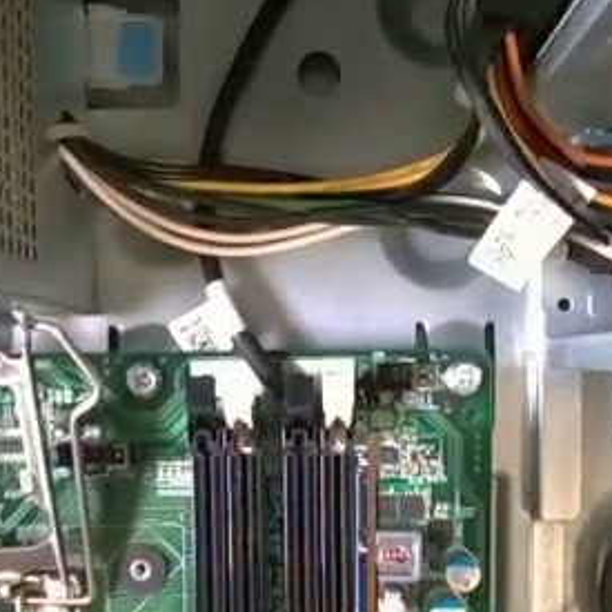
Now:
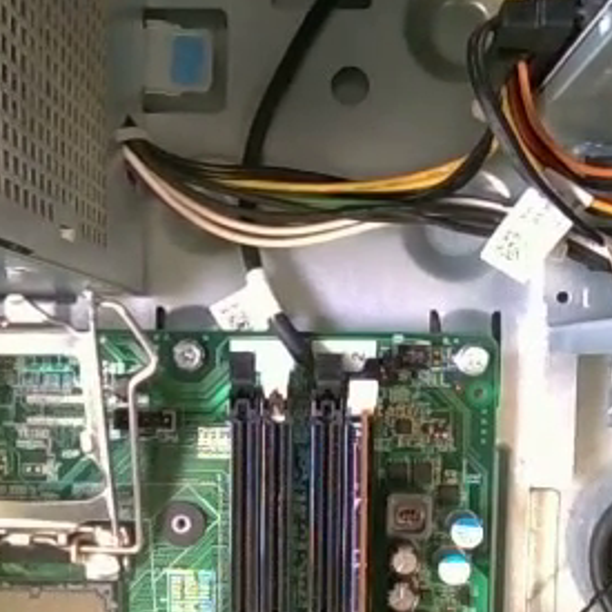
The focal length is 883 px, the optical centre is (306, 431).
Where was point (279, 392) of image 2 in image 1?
[243, 421]
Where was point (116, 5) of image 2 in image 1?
out of view
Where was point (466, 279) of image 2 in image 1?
[454, 286]
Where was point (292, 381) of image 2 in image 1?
[259, 408]
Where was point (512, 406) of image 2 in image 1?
[510, 428]
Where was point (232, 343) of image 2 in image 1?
[192, 366]
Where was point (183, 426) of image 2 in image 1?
[139, 460]
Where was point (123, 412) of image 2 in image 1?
[68, 447]
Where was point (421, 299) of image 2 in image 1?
[405, 310]
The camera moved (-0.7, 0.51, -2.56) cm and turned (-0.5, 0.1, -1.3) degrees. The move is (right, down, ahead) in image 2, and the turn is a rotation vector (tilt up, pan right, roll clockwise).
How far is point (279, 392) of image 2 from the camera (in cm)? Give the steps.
In image 1: (243, 421)
Lens distortion: small
Corrected for the turn = (243, 421) rotated by (0.5, -0.1, 1.3) degrees = (242, 412)
Shift in x = 242 - 279 = -37 px
Pixels from centre = 242 - 306 = -64 px
Depth = (focal length * move right - pixels from centre * move ahead) / shift = (883 * (-0.7) - (-64) * (-2.56)) / (-37) = (-618.1 - 163.84) / (-37) = -781.94 / (-37) = 21.1 cm
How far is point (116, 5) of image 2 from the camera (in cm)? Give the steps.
In image 1: out of view, so can't triangulate
Depth by eye ≈ 19.7 cm
